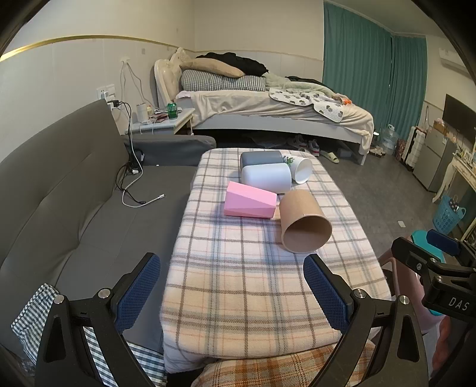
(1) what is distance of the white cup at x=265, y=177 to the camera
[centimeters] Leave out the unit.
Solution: 38.1
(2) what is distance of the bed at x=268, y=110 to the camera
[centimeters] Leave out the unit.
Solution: 143.0
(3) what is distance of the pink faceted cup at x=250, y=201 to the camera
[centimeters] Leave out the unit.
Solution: 33.6
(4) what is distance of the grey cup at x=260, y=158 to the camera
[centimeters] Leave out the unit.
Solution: 43.6
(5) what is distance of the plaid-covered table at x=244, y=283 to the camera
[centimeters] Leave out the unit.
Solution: 26.2
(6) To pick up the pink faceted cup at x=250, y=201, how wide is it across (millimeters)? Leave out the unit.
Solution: 58
